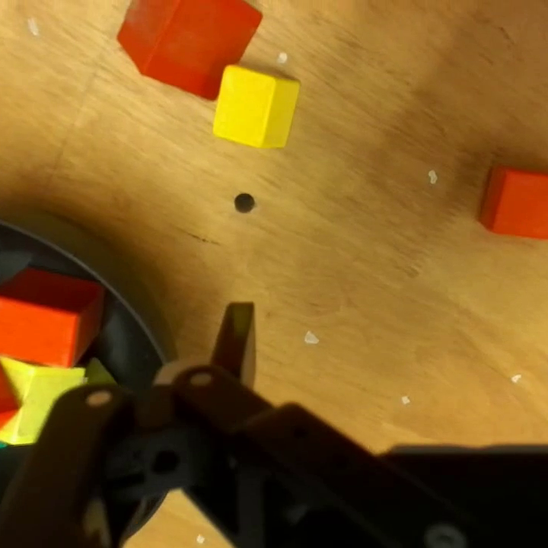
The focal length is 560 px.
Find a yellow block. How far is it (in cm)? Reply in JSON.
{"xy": [259, 96], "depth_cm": 21.9}
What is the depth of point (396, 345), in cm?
28.4
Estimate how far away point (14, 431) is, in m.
0.24
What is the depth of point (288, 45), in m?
0.23
